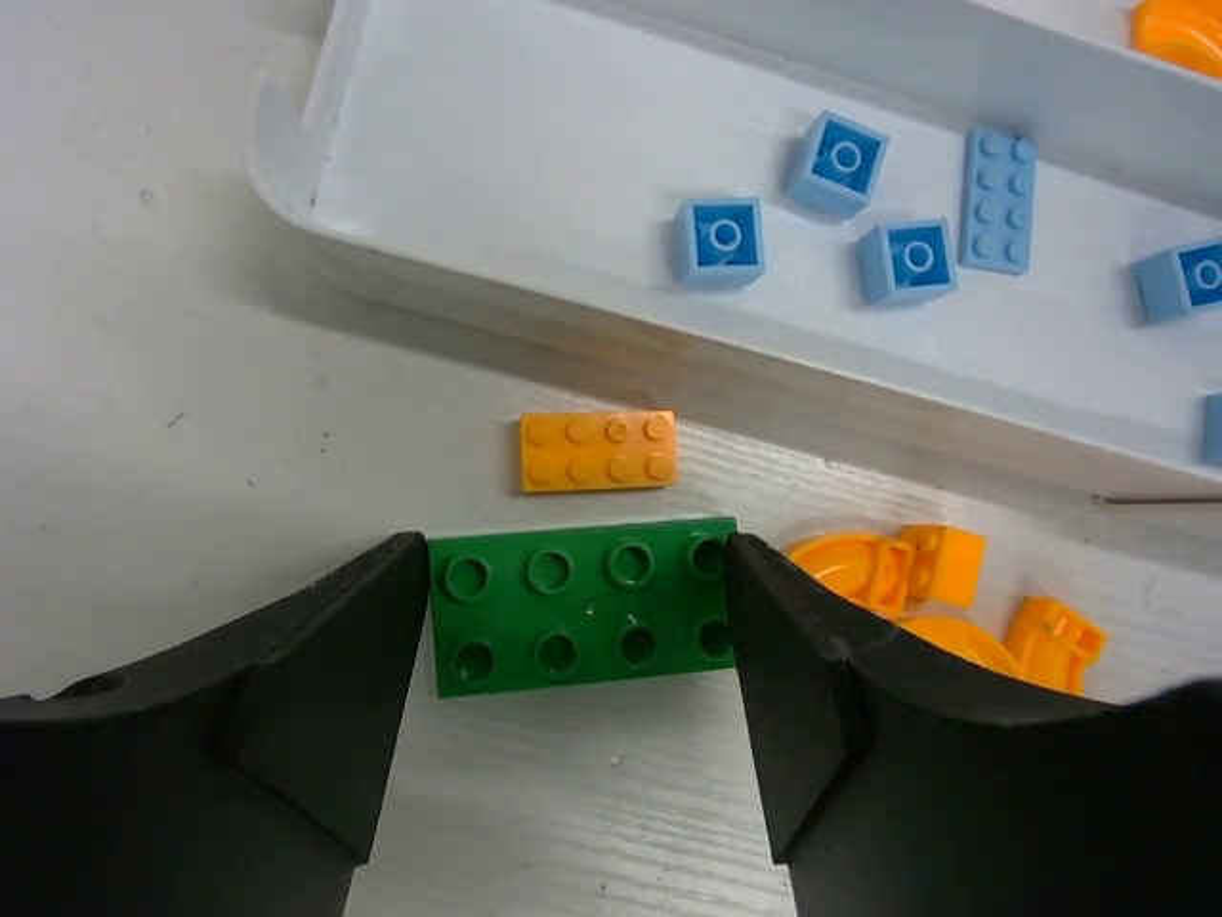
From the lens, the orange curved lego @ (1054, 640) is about 168 mm away.
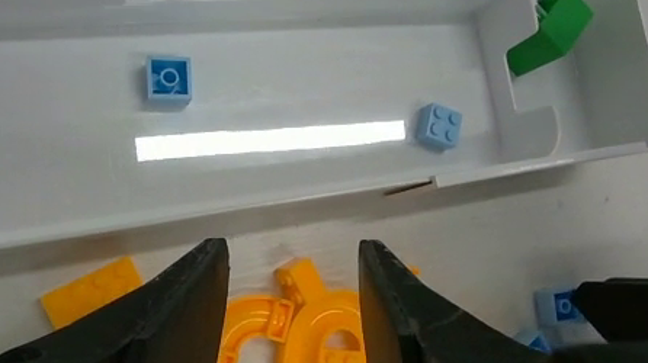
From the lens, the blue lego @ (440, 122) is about 250 mm away.
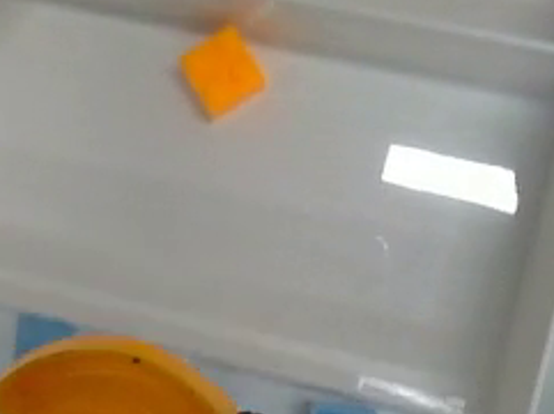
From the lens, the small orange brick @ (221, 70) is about 220 mm away.
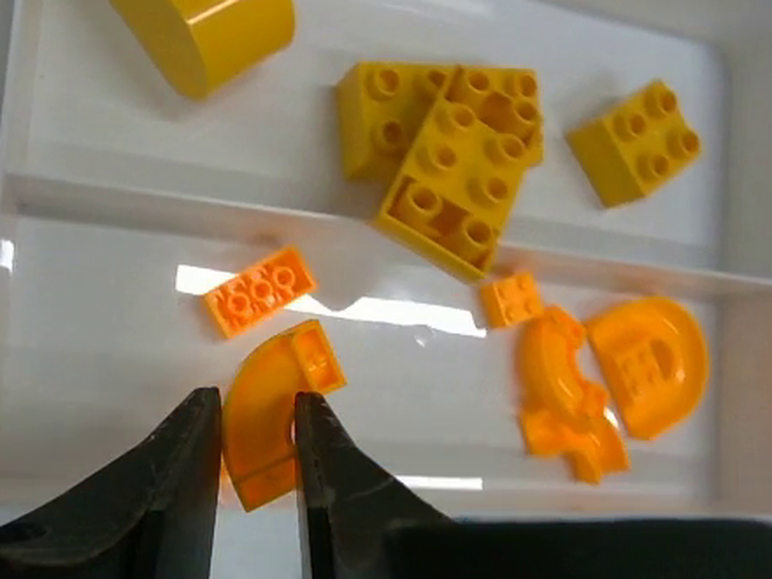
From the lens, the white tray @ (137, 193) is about 176 mm away.
